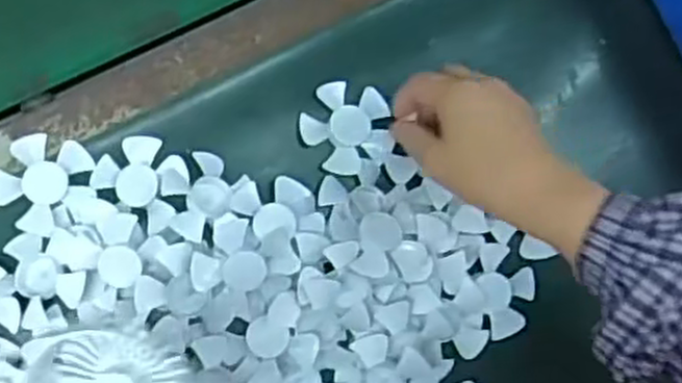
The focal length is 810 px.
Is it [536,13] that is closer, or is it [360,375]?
[360,375]

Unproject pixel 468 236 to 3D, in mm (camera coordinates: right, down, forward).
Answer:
(99, 35, 636)

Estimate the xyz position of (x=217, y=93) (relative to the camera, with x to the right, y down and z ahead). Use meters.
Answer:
(-0.096, -0.076, 0.622)

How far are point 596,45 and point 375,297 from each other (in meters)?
0.29

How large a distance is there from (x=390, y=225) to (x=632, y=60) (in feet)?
0.86

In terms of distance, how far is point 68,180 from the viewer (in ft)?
1.99

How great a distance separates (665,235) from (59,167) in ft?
1.39

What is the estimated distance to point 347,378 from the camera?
61.7 cm

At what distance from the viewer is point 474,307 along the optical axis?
0.63 metres

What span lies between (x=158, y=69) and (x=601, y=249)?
0.36 meters

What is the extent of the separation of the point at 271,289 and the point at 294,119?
0.13 meters

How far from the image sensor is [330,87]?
2.091 feet

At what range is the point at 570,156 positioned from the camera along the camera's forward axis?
67.5 centimetres

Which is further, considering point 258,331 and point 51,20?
point 51,20

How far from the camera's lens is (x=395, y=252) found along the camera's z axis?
0.61 meters

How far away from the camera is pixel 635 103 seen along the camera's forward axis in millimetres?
700

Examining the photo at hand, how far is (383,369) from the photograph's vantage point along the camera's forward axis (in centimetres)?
60.9

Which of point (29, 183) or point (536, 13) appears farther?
point (536, 13)

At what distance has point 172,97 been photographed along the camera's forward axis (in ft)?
2.05

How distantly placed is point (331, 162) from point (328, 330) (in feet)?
0.42

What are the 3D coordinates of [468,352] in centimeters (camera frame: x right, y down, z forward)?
(9.7, 12.3, 62.5)
